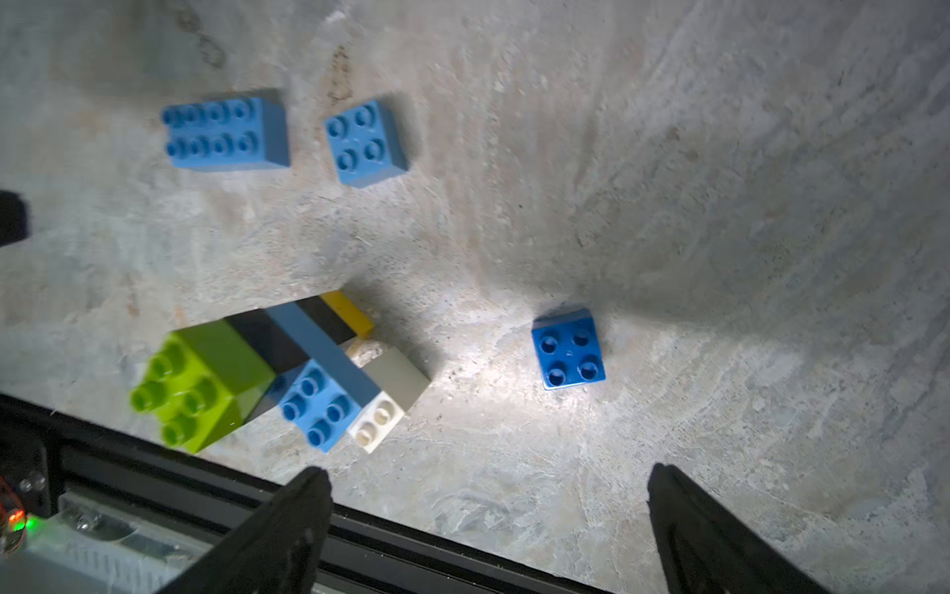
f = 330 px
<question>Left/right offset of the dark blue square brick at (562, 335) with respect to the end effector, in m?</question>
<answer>Right: 0.039 meters</answer>
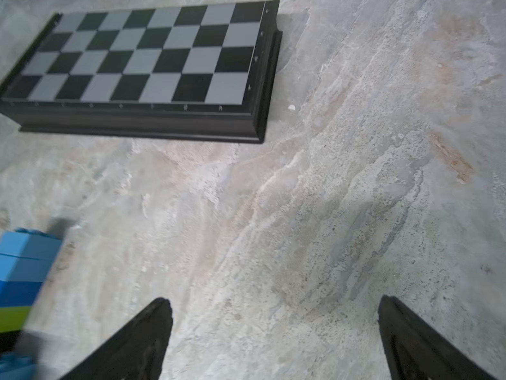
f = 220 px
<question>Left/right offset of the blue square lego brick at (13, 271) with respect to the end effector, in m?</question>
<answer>Left: 0.230 meters</answer>
